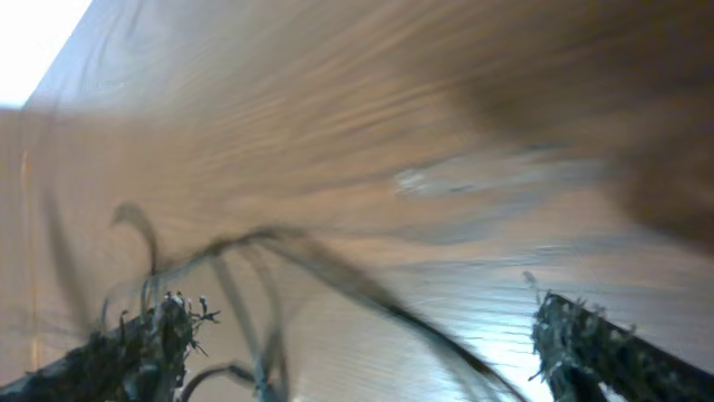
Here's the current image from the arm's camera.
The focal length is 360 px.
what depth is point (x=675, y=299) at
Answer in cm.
11.5 centimetres.
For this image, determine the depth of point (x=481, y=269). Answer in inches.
6.1 inches.
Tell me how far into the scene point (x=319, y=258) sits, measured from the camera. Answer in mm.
219 millimetres.
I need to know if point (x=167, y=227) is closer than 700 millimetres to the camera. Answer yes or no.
Yes.
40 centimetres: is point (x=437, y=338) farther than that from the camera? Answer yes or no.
No.
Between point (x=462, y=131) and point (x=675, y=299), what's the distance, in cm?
9.3 centimetres.
